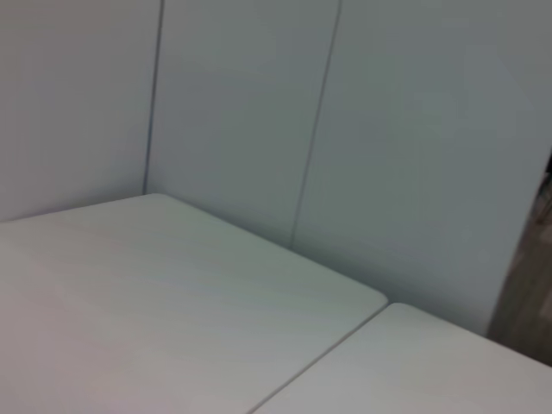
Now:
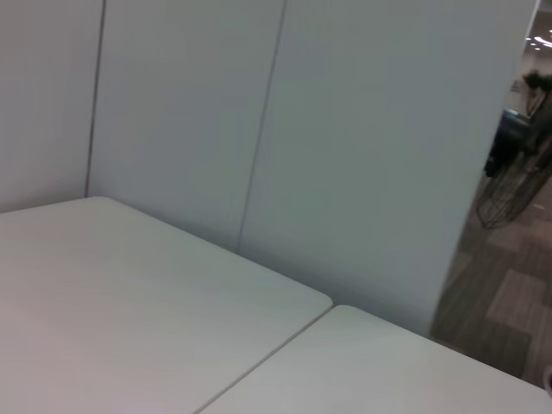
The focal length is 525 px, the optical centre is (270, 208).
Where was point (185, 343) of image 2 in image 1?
[245, 338]
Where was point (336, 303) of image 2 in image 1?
[392, 300]
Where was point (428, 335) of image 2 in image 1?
[486, 335]
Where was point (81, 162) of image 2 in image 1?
[140, 160]
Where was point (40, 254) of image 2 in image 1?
[106, 250]
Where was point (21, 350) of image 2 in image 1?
[95, 341]
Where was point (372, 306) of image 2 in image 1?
[427, 305]
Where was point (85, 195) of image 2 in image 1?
[144, 192]
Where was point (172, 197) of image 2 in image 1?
[227, 195]
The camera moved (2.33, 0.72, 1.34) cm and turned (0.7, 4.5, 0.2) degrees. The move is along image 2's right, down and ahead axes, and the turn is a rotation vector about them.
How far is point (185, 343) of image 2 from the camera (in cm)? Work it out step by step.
In image 1: (245, 338)
Lens distortion: small
With the camera's turn undone = (245, 338) rotated by (-0.7, -4.5, -0.2) degrees = (204, 346)
Disparity in x = 204 - 185 = 19 px
Pixels from centre = 204 - 270 = -66 px
Depth = (focal length * move right - pixels from centre * move ahead) / disparity = (525 * 2.33 - (-66) * 1.34) / 19 = (1223.25 - (-88.44)) / 19 = 1311.69 / 19 = 69.0 cm
